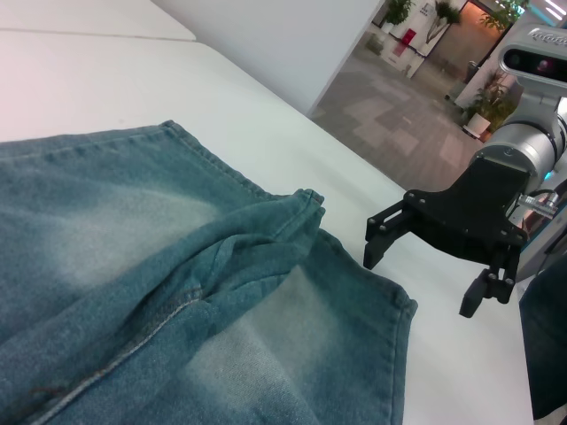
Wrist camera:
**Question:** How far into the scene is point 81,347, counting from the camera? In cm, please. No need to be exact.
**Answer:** It's 23 centimeters away.

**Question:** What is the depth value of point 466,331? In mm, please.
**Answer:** Maybe 518 millimeters.

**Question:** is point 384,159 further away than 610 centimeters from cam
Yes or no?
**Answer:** no

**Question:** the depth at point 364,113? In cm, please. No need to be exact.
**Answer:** 422 centimeters from the camera.

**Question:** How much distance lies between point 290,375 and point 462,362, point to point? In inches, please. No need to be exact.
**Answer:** 8 inches

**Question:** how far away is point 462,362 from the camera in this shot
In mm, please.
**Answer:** About 464 millimeters.

